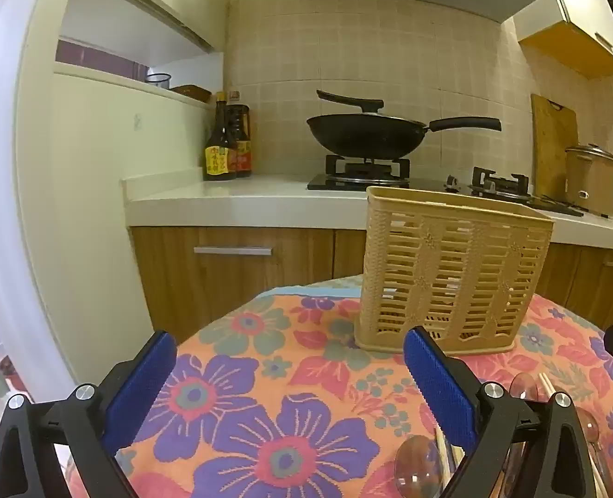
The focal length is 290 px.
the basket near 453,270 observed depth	22 cm
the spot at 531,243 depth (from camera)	20 cm
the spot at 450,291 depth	23 cm
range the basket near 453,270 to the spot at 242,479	23 cm
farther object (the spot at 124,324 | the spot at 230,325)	the spot at 124,324
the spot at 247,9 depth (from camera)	81 cm
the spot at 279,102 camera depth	94 cm
